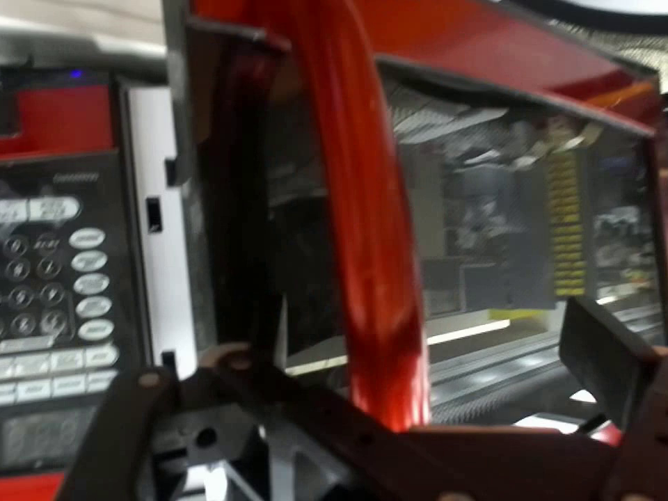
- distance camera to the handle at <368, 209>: 0.132 metres.
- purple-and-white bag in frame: False.
